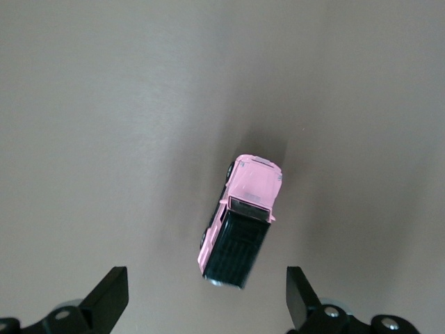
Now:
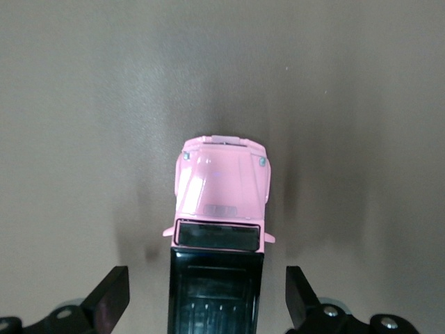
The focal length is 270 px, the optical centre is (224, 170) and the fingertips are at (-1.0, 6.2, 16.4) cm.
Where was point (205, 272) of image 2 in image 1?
[239, 226]
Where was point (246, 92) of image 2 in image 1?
[277, 136]
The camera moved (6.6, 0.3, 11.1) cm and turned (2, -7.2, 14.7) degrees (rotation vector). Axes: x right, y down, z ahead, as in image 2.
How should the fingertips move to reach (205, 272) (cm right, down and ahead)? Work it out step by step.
Same point in image 1: (239, 226)
Lens distortion: small
Without the rotation = (239, 226) rotated by (-2, 7.2, -14.7) degrees = (289, 227)
Parallax in x = 289 − 205 = 84 px
Pixels from centre = 289 − 224 = 65 px
Depth = (focal length × move right − pixels from centre × move ahead) ÷ parallax = (270 × 6.6 − 65 × 11.1) ÷ 84 = (1782 − 721.5) ÷ 84 = 1060.5 ÷ 84 = 12.6 cm
Right of the camera = (x − centre x) × depth ÷ focal length = (205 − 224) × 12.6 ÷ 270 = -0.9 cm
Down from the camera = (y − centre y) × depth ÷ focal length = (272 − 170) × 12.6 ÷ 270 = 4.8 cm
Offset = (right, down, depth) − fingertips = (-0.9, 4.8, 12.6) − (-1.0, 6.2, 16.4) = (0.1, -1.4, -3.8) cm
Between the fingers? maybe
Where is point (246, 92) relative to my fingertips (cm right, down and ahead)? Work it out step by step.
Same point in image 1: (277, 136)
Lens distortion: small
Without the rotation = (277, 136) rotated by (-2, 7.2, -14.7) degrees = (303, 127)
Parallax in x = 303 − 246 = 57 px
Pixels from centre = 303 − 224 = 79 px
Depth = (focal length × move right − pixels from centre × move ahead) ÷ parallax = (270 × 6.6 − 79 × 11.1) ÷ 57 = (1782 − 876.9) ÷ 57 = 905.1 ÷ 57 = 15.9 cm
Right of the camera = (x − centre x) × depth ÷ focal length = (246 − 224) × 15.9 ÷ 270 = 1.3 cm
Down from the camera = (y − centre y) × depth ÷ focal length = (92 − 170) × 15.9 ÷ 270 = -4.6 cm
Offset = (right, down, depth) − fingertips = (1.3, -4.6, 15.9) − (-1.0, 6.2, 16.4) = (2.3, -10.8, -0.5) cm
Between the fingers? no
